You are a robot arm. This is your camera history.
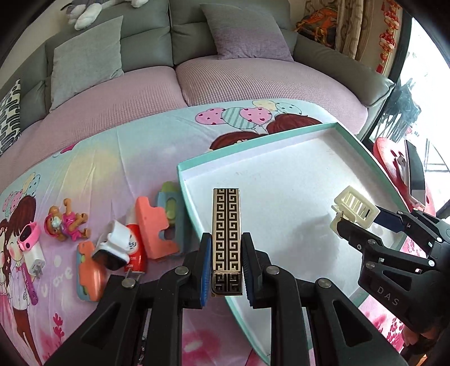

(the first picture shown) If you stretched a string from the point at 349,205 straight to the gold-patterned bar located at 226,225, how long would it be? Around 0.135 m.
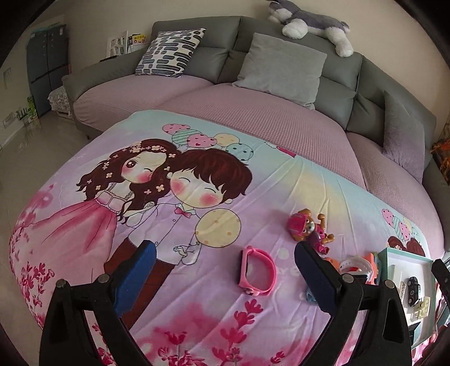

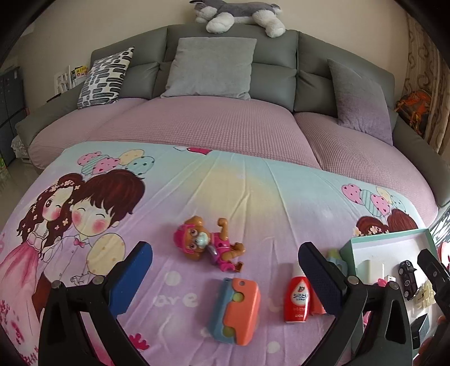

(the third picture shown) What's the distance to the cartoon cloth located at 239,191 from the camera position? Around 0.265 m.
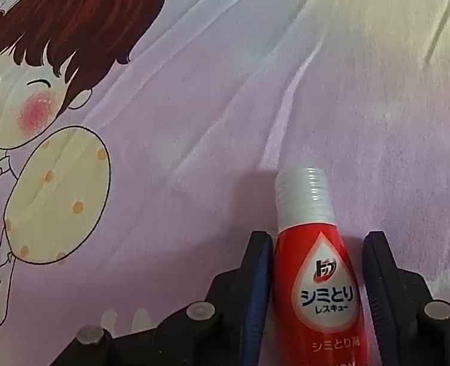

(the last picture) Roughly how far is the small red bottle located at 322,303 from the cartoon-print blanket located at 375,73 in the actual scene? Around 0.098 m.
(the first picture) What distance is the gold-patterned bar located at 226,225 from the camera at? Around 0.119 m.
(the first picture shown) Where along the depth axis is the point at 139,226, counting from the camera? Around 0.159 m.
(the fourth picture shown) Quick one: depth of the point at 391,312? Around 0.077 m.
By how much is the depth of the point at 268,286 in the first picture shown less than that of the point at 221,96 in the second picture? 0.513 m.
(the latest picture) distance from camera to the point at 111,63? Around 0.172 m.
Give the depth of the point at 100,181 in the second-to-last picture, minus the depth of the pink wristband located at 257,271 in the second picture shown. 0.052 m.
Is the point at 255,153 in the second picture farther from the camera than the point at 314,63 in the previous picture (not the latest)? Nope.
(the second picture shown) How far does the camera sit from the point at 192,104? Around 0.519 m.
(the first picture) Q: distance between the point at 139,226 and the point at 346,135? Around 0.346 m.
